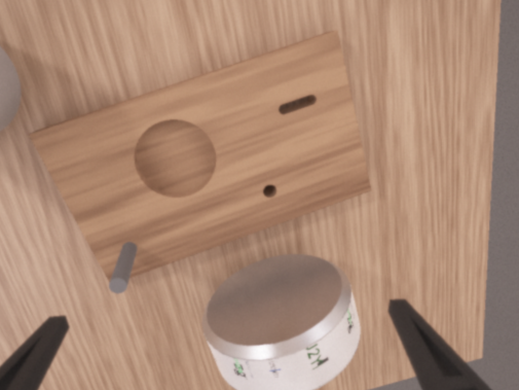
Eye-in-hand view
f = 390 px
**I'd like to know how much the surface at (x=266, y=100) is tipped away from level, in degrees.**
~0°

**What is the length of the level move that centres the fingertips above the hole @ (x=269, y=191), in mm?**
~35 mm

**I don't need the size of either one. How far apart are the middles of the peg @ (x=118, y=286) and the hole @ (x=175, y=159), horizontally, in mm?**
~59 mm

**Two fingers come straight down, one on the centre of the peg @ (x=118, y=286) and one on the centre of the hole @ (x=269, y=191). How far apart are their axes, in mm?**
~87 mm

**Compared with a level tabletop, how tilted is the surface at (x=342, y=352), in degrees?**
~34°

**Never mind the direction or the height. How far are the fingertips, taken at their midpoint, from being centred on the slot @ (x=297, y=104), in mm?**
~65 mm

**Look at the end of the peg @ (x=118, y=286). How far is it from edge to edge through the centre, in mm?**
~8 mm

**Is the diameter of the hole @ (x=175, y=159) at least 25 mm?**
Yes

